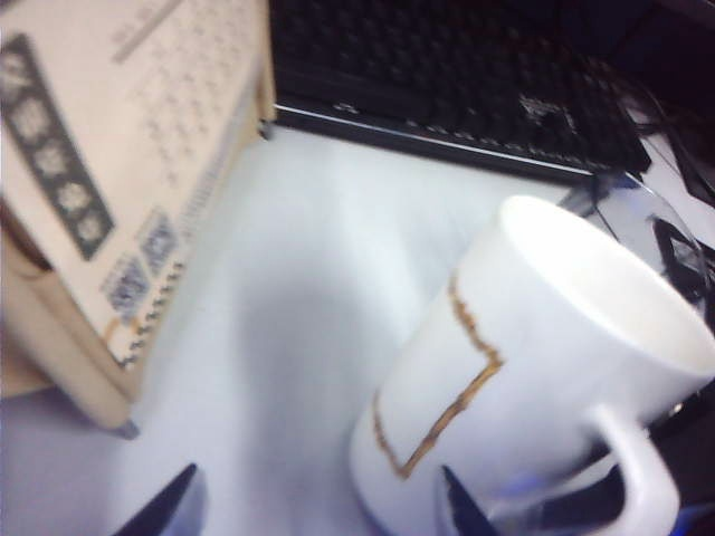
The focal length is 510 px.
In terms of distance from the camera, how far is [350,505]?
21.6 cm

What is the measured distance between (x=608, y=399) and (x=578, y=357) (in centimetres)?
1.3

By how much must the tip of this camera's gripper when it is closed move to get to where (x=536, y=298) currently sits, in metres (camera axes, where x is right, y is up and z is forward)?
(0.049, 0.031, 0.024)

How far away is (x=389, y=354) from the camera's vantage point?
26.7 centimetres

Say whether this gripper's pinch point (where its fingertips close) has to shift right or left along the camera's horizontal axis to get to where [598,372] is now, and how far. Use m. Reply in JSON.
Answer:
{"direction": "right", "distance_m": 0.062}

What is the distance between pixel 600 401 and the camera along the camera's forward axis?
0.119 meters

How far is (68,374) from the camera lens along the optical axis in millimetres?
143

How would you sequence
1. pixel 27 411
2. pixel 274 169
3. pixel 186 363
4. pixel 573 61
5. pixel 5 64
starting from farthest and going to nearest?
pixel 573 61 > pixel 274 169 > pixel 186 363 > pixel 27 411 > pixel 5 64

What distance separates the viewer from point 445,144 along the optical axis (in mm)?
357

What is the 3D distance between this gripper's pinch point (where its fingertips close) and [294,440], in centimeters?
13.1

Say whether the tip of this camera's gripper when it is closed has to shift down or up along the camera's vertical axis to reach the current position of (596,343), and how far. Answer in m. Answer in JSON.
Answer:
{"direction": "up", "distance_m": 0.022}

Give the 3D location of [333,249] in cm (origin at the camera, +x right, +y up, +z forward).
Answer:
(-1.9, 1.1, 28.6)

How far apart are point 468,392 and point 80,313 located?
4.40 inches

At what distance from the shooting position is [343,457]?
0.226 meters

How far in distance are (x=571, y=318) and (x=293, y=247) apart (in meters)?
0.182

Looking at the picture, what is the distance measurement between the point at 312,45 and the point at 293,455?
0.236 m

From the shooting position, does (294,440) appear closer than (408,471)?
No

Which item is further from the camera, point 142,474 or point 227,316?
point 227,316

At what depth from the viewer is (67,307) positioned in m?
0.139

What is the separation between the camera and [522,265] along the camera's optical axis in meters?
0.123

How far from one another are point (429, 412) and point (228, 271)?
13.5cm

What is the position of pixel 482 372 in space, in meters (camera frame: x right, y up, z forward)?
(0.030, -0.027, 0.133)

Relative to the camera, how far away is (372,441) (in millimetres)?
185

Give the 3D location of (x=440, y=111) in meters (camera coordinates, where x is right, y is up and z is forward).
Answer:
(0.050, 0.108, 0.346)

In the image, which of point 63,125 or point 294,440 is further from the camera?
point 294,440

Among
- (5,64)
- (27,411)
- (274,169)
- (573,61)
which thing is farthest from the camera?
(573,61)

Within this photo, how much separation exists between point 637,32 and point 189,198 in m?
0.504
